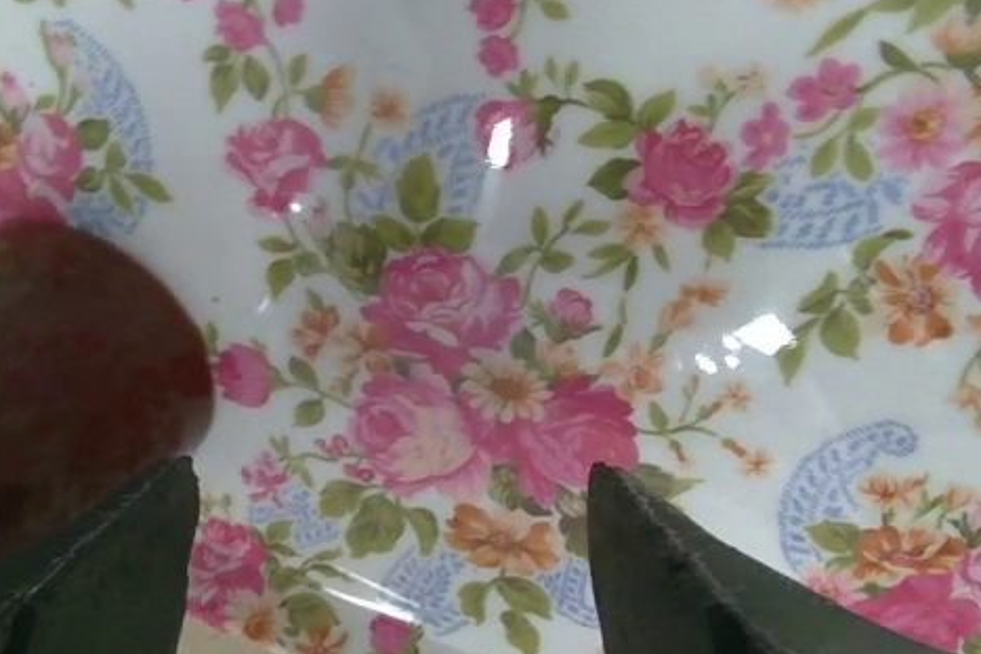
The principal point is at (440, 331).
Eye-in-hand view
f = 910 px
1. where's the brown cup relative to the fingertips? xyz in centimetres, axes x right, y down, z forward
[-6.7, -1.4, 0.8]
